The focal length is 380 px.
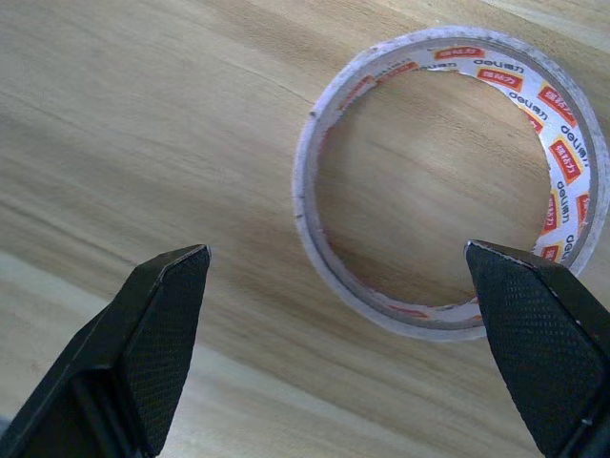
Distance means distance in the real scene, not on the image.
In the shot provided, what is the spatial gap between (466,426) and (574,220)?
77mm

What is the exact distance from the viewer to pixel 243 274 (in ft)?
0.422

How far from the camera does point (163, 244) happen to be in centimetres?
13.0

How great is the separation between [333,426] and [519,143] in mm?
116

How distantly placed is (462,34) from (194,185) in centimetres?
9.6

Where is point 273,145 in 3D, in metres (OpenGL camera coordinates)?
(-0.009, 0.028, -0.127)

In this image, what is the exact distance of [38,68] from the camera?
0.420 ft

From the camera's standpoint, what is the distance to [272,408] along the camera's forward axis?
131 millimetres

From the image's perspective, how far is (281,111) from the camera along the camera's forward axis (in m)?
0.127

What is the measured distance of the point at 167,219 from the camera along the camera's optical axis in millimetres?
130

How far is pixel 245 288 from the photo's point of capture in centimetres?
12.9

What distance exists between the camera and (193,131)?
0.127 meters

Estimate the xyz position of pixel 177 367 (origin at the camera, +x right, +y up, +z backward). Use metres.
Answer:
(-0.026, -0.029, -0.079)

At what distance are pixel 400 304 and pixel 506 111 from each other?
0.074m

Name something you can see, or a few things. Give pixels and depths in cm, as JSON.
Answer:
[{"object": "tape", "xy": [449, 181], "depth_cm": 12.8}]
